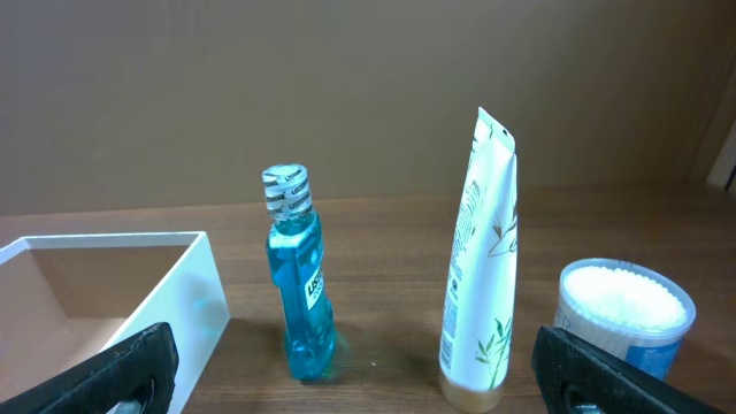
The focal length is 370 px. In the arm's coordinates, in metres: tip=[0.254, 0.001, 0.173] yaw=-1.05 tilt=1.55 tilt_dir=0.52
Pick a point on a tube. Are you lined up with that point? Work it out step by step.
Tube: at (481, 277)
Where the gripper would land if it went straight down: below the image
Gap right in the image ≈ 0.064 m
Gap up in the image ≈ 0.105 m
Image right, in the arm's axes = (cos(yaw), sin(yaw)) = (cos(-1.05), sin(-1.05)) = (0.498, -0.867)
Image up, in the arm's axes = (-sin(yaw), cos(yaw)) = (0.867, 0.498)
Move = gap right · image right + gap up · image up = 0.064 · (0.498, -0.867) + 0.105 · (0.867, 0.498) = (0.123, -0.003) m
Goal = tip + move = (0.254, 0.001) + (0.123, -0.003) = (0.377, -0.002) m
Distance to move = √(0.123² + (-0.003)²) = 0.123 m
Lined up (within 0.02 m)? 0.123 ≥ 0.02, so no
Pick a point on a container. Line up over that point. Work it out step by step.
Container: at (645, 346)
Where the gripper would land if it went straight down: below the image
Gap right in the image ≈ 0.170 m
Gap up in the image ≈ 0.101 m
Image right, in the arm's axes = (cos(yaw), sin(yaw)) = (cos(-1.05), sin(-1.05)) = (0.498, -0.867)
Image up, in the arm's axes = (-sin(yaw), cos(yaw)) = (0.867, 0.498)
Move = gap right · image right + gap up · image up = 0.170 · (0.498, -0.867) + 0.101 · (0.867, 0.498) = (0.172, -0.097) m
Goal = tip + move = (0.254, 0.001) + (0.172, -0.097) = (0.426, -0.096) m
Distance to move = √(0.172² + (-0.097)²) = 0.197 m
Lined up already (within 0.02 m)? 0.197 ≥ 0.02, so no
